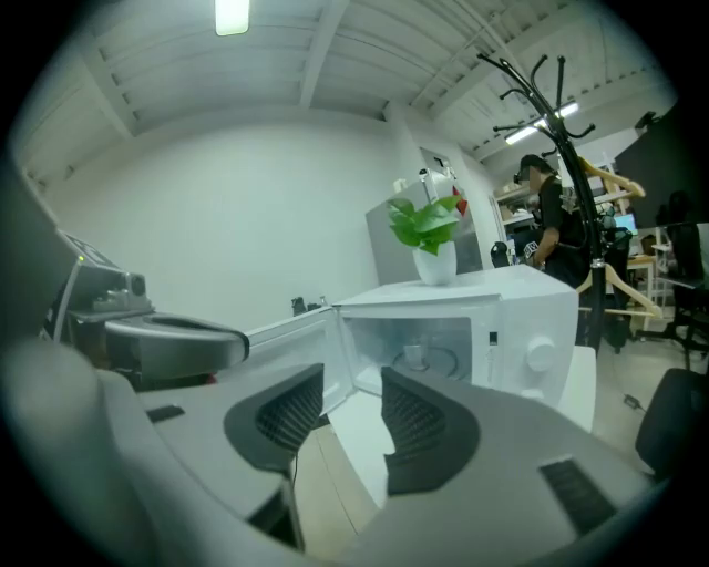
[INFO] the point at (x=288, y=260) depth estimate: 39 inches
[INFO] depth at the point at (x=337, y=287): 44 inches
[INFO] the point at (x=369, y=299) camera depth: 14 inches
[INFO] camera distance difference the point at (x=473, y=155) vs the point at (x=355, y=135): 43 inches
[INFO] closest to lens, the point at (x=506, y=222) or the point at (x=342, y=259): The point at (x=342, y=259)
